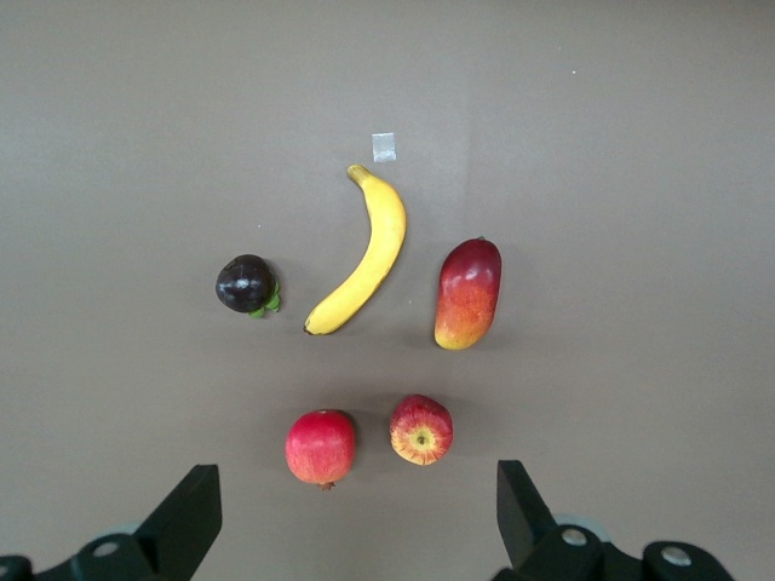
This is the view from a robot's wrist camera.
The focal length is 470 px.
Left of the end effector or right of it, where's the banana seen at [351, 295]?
Left
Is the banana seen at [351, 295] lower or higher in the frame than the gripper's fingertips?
Higher
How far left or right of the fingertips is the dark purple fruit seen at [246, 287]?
14.0 cm to the left
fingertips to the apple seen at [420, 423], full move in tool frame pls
4.0 cm to the right, 9.8 cm down, 31.7 cm forward
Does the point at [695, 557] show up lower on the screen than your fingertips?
Yes
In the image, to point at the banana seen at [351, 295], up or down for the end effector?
Up
